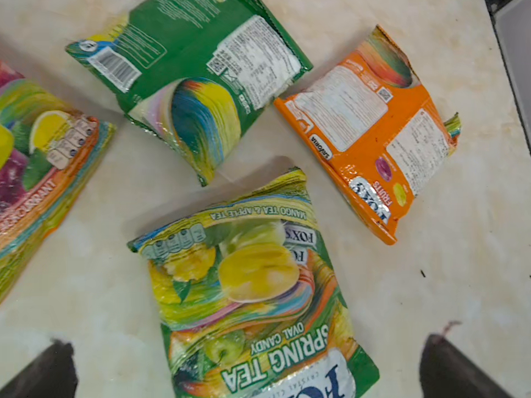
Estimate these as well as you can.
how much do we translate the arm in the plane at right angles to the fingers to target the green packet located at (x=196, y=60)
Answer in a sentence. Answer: In the wrist camera view, aligning the jaws with the green packet located at (x=196, y=60) takes a move of 4 cm left and 2 cm up.
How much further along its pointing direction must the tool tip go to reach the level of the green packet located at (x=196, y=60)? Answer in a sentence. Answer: For the fingertips to be even with the green packet located at (x=196, y=60), the arm must advance 21 cm.
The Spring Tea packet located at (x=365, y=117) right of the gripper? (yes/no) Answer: Yes
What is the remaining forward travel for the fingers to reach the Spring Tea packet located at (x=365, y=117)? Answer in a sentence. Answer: The forward distance from the fingertips along the gripper's axis to the Spring Tea packet located at (x=365, y=117) is 22 cm.
